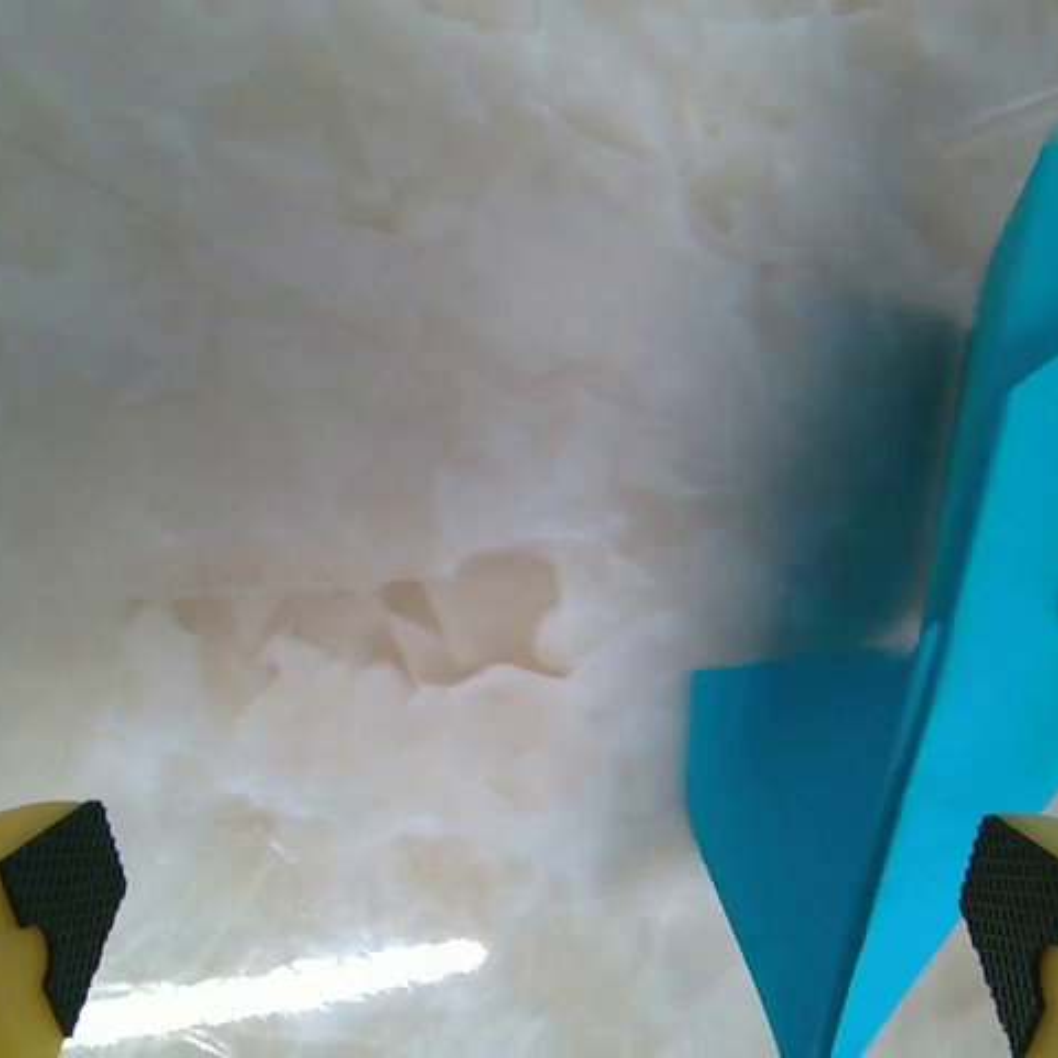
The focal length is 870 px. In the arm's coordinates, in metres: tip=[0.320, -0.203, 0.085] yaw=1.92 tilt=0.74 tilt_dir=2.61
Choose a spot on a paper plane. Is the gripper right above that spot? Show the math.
Paper plane: at (1034, 554)
Spot straight below the gripper: (305, 724)
Error right in the image ≈ 0.109 m
Error up in the image ≈ 0.031 m
Image right, in the arm's axes = (cos(yaw), sin(yaw)) = (cos(1.92), sin(1.92)) = (-0.342, 0.940)
Image up, in the arm's axes = (-sin(yaw), cos(yaw)) = (-0.940, -0.342)
Move = error right * image right + error up * image up = 0.109 * (-0.342, 0.940) + 0.031 * (-0.940, -0.342) = (-0.066, 0.092) m
New position = tip + move = (0.320, -0.203) + (-0.066, 0.092) = (0.254, -0.111) m
Distance to move = sqrt((-0.066)^2 + 0.092^2) = 0.113 m
Lined up (within 0.02 m)? 0.113 >= 0.02, so no
